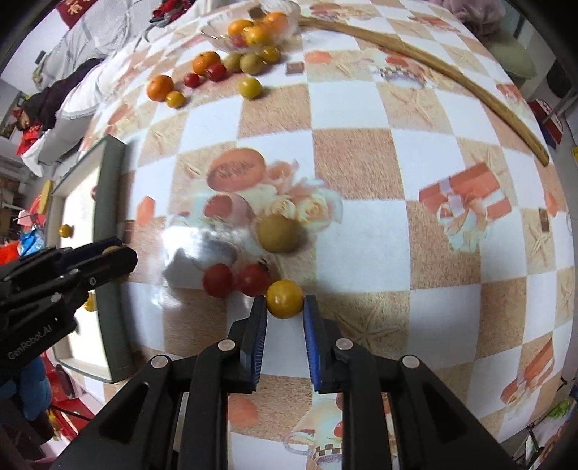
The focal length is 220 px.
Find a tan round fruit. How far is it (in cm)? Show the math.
Location: (277, 232)
Endpoints: (278, 214), (278, 252)
Apparent span = 252 - 214 = 38 px
Actual span ≈ 2.5 cm
Distance from the camera = focal length * actual span / apparent span = 220 * 2.5 / 38 = 14.5 cm
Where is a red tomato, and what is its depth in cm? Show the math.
Location: (217, 280)
Endpoints: (202, 280), (233, 280)
Apparent span = 233 - 202 = 31 px
Actual span ≈ 2.2 cm
Distance from the camera = focal length * actual span / apparent span = 220 * 2.2 / 31 = 15.6 cm
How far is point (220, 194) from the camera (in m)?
0.174
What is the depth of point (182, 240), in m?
0.176
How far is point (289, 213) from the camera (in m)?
0.159
